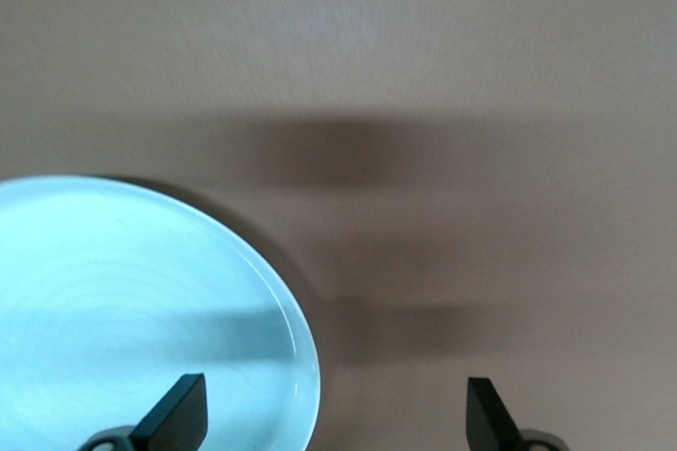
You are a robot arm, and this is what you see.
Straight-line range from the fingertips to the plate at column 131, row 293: 11.0cm.
